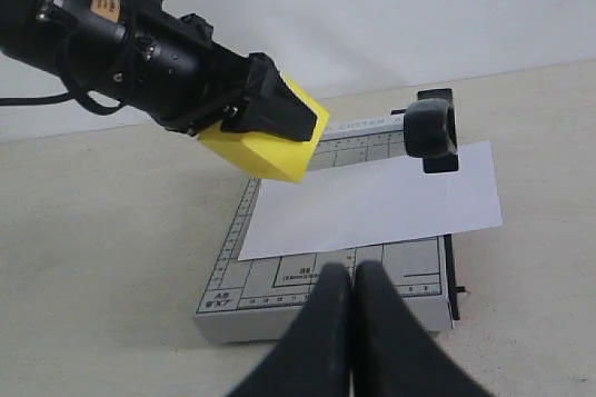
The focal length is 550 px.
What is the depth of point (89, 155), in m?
0.72
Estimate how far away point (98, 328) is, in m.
0.45
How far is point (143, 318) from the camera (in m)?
0.45
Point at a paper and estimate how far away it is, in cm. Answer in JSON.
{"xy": [384, 200], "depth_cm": 44.8}
